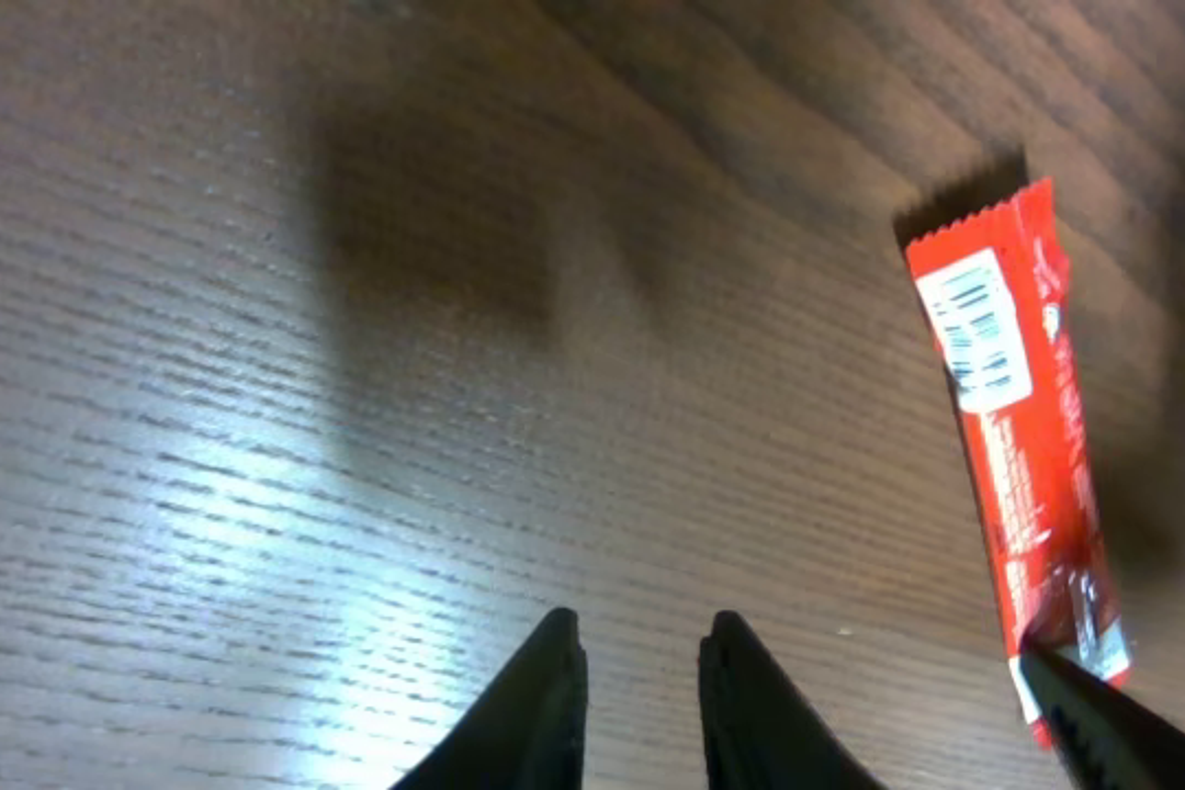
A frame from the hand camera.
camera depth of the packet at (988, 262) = 15 cm
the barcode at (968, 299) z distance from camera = 15 cm
